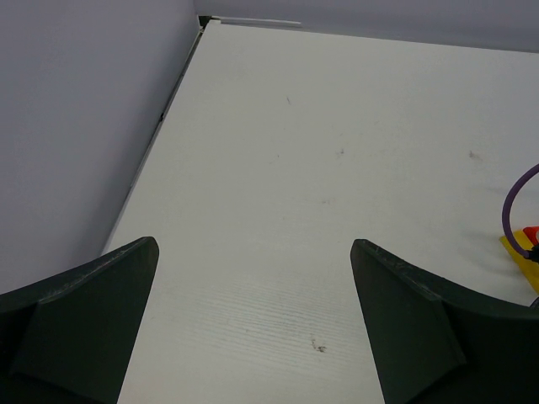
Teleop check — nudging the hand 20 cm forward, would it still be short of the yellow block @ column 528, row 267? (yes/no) No
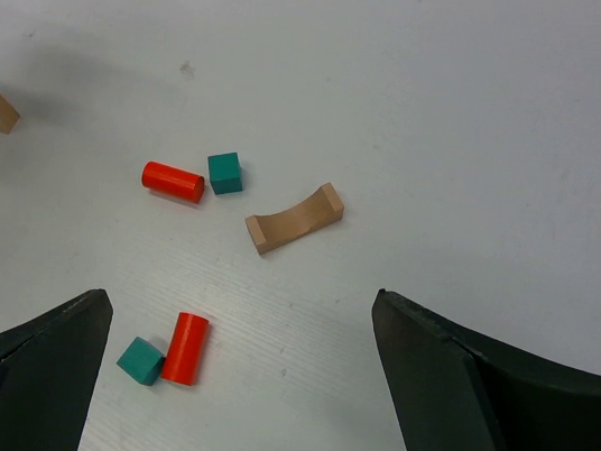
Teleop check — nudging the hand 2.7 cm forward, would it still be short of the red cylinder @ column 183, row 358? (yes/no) Yes
